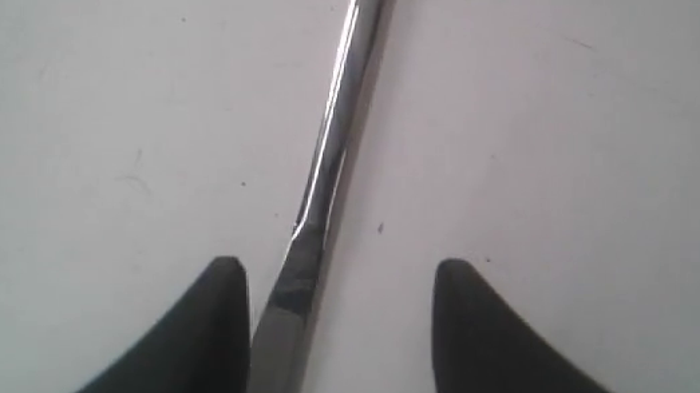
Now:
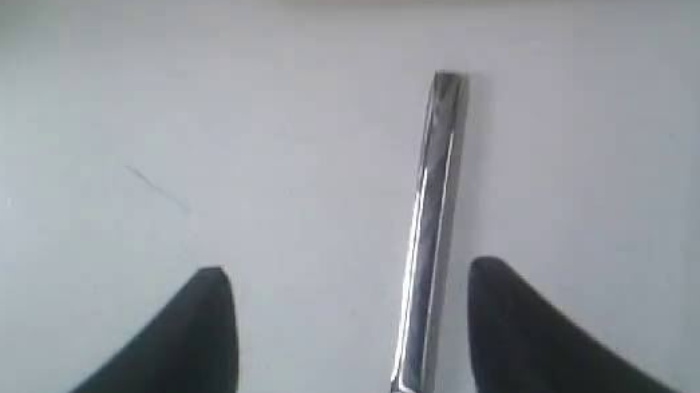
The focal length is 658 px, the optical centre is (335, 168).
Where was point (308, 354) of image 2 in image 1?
[461, 195]
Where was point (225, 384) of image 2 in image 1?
on the gripper
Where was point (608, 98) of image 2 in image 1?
out of view
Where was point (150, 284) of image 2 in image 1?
[289, 63]
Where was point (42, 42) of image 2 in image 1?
out of view
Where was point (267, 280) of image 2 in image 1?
[433, 102]
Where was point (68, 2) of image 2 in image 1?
out of view
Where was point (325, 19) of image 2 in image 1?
out of view
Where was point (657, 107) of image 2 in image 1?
out of view
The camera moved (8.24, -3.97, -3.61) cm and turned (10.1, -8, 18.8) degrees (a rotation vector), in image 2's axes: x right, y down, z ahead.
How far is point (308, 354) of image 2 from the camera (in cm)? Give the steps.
In image 1: (461, 195)
Lens distortion: small
With the camera's turn undone = (461, 195) rotated by (-10.1, 8, -18.8) degrees = (583, 254)
Shift in x = 583 - 308 = 275 px
Pixels from centre = 583 - 335 = 248 px
Depth = (focal length × move right - pixels from centre × move ahead) / shift = (658 × 8.24 - 248 × (-3.61)) / 275 = (5421.92 - (-895.28)) / 275 = 6317.2 / 275 = 23.0 cm
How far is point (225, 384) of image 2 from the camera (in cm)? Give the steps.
In image 1: it moves with the camera, so can't triangulate
Depth by eye ≈ 10.7 cm
